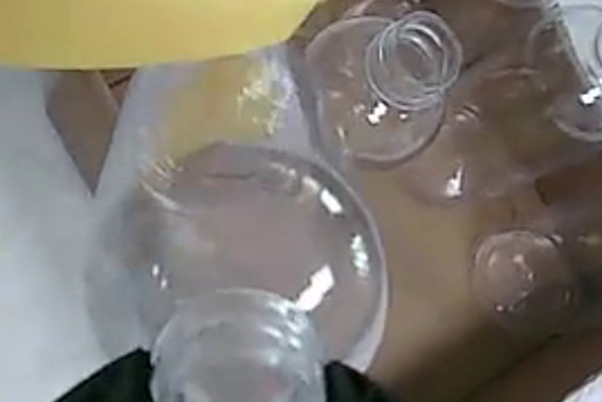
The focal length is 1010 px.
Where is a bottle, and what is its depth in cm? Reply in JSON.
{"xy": [382, 72], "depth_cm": 33.4}
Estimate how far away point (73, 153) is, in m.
0.33
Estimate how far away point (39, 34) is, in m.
0.14
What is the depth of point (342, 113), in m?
0.34
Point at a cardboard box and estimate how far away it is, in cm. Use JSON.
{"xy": [448, 360], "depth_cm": 35.7}
